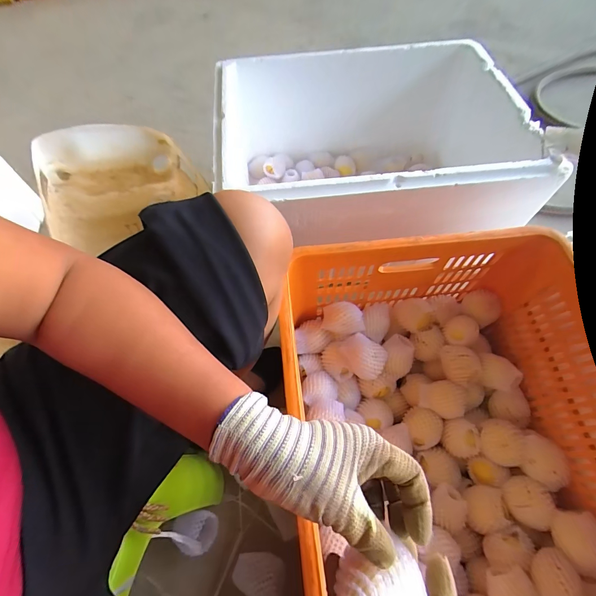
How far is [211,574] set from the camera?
0.532m

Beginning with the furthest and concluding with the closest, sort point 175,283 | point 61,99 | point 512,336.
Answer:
point 61,99 > point 512,336 > point 175,283

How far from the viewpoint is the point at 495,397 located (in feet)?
1.818

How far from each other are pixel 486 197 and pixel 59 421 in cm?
69.1

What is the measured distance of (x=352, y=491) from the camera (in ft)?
0.706

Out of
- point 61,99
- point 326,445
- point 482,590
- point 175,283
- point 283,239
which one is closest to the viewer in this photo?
point 326,445

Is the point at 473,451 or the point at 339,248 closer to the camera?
the point at 339,248

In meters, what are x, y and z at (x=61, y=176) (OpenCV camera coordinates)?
(-0.535, -0.273, 0.735)

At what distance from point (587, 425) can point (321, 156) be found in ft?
2.588

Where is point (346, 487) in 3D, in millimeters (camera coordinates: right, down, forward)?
(32, 124, 213)

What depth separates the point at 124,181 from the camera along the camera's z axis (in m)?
0.802

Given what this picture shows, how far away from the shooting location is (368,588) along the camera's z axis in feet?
0.691

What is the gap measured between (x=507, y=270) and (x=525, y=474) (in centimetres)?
32.4

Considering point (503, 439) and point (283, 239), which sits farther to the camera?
point (503, 439)

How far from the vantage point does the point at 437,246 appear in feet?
1.560

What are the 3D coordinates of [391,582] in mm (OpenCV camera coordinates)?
(62, 188, 214)

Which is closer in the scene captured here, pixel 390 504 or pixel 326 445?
pixel 326 445

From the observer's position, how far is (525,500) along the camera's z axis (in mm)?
464

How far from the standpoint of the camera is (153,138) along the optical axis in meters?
0.785

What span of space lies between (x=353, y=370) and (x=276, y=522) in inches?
11.51

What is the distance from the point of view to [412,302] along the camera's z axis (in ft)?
1.971

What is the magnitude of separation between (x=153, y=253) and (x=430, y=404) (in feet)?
1.594

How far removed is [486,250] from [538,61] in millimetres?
1448
